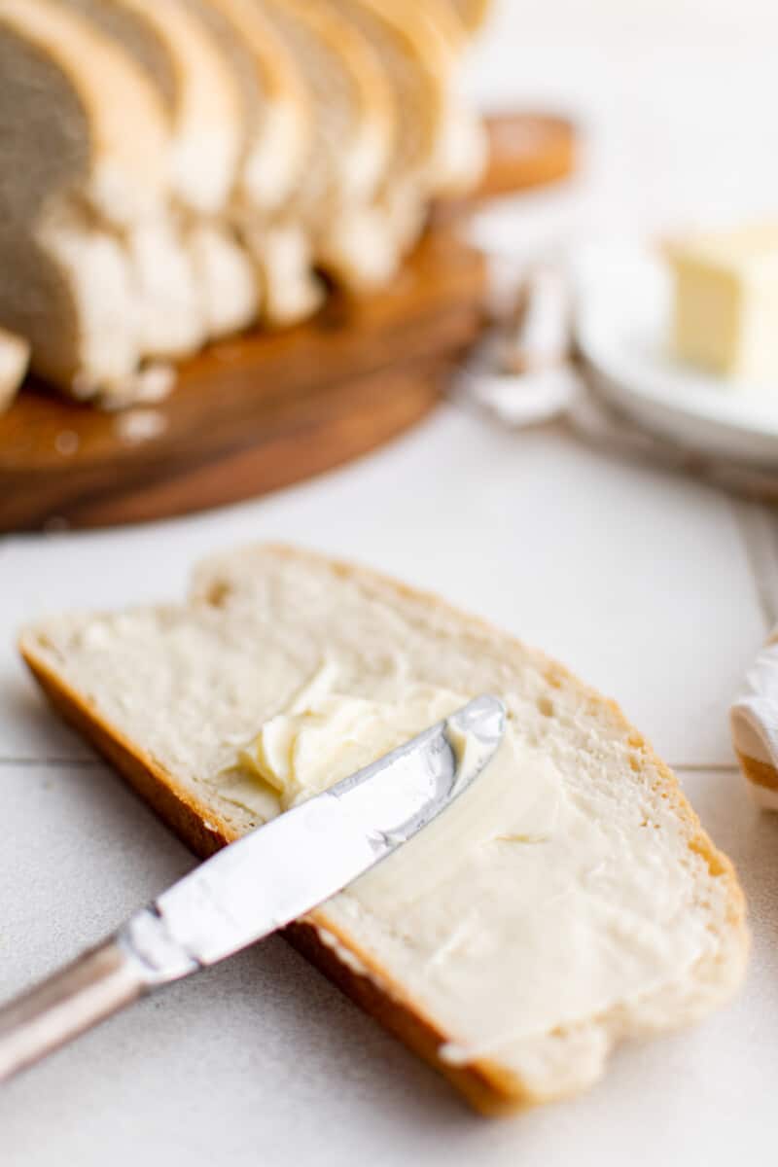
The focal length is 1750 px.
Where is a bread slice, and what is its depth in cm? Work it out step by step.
Location: (469, 891)
Opposite edges: (60, 617), (708, 1007)
Span in pixels = √((708 − 60)² + (1007 − 617)²) = 756 px
Real span ≈ 13.0 cm
Depth = focal length × real span / span in pixels = 1750 × 13.0 / 756 = 30.1 cm
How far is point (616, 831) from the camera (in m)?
0.295
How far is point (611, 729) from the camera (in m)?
0.316
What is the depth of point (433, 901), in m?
0.282
